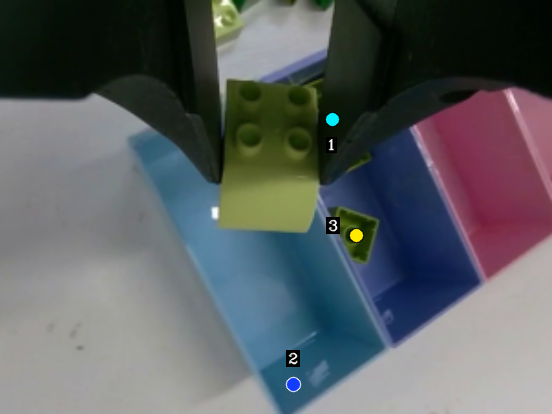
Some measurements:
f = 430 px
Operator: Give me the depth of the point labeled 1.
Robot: Somewhere near 117 mm.
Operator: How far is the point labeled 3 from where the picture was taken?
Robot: Looks like 288 mm.
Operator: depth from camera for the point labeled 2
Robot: Around 246 mm.
